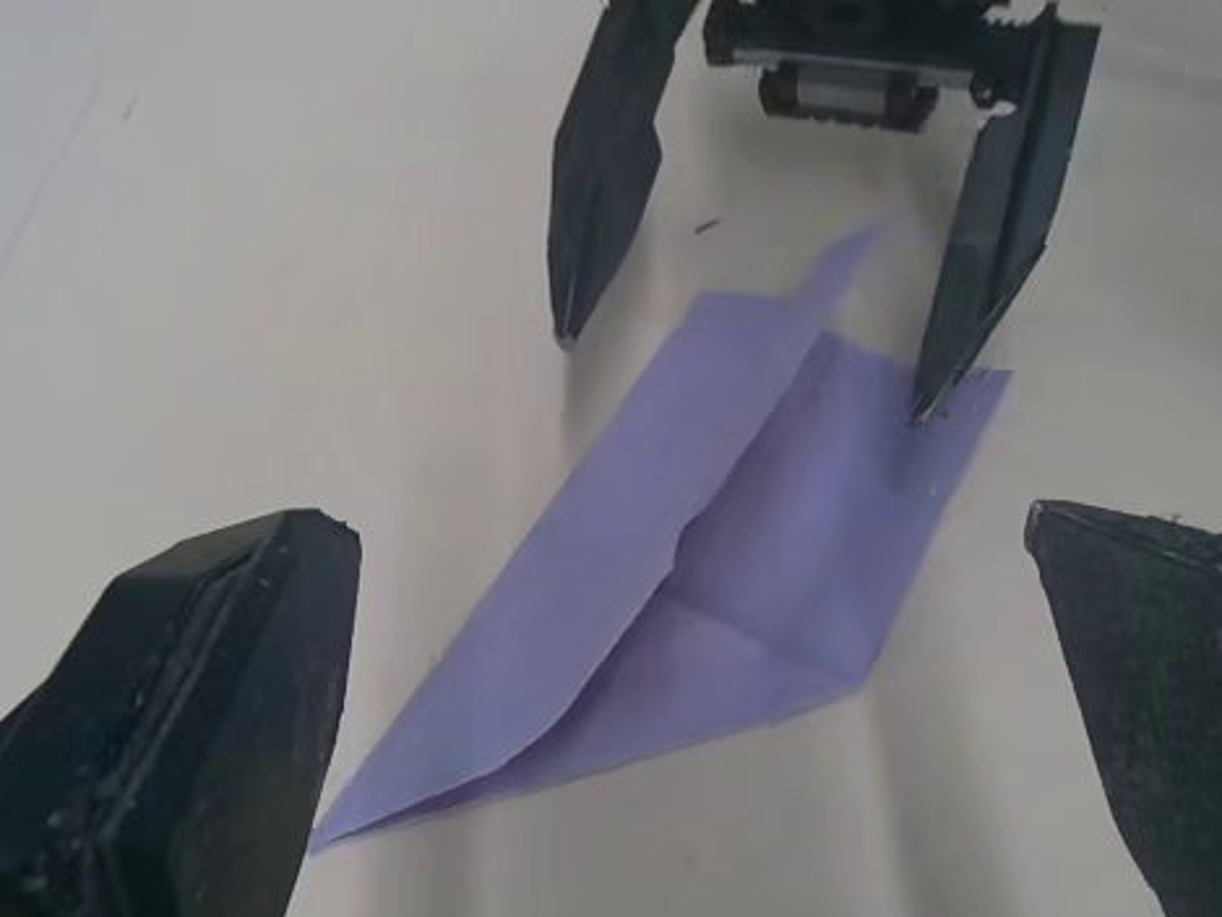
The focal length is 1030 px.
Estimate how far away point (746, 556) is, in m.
0.202
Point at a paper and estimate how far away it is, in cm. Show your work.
Position in the image: (710, 582)
Edge pixels: (547, 510), (818, 704)
Apparent size = sqrt((818 - 547)**2 + (704 - 510)**2) = 333 px
True size ~ 6.8 cm
Distance from the camera = focal length * true size / apparent size = 1030 * 6.8 / 333 = 21.0 cm
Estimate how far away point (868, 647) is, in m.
0.194
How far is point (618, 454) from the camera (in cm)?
22.1
